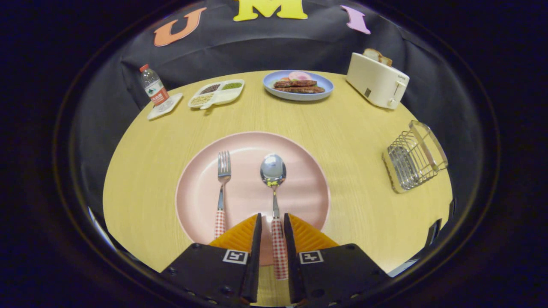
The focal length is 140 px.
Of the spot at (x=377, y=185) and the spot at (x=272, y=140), the spot at (x=272, y=140) is higher.
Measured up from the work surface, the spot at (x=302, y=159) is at 2 cm.
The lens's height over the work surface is 18 cm.
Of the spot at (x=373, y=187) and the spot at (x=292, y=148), the spot at (x=373, y=187) is lower.
